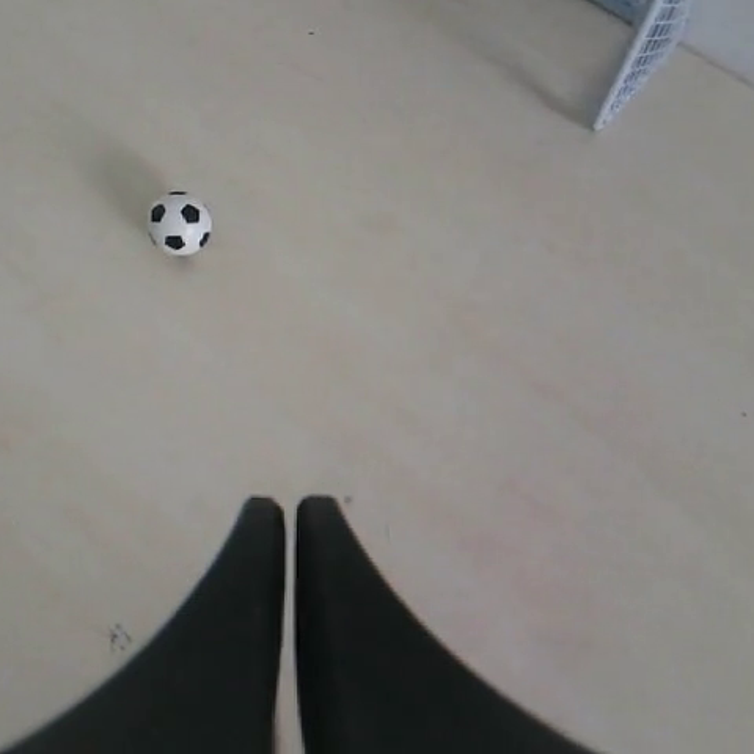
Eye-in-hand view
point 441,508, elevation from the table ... 0.000 m
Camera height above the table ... 0.384 m
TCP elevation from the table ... 0.261 m
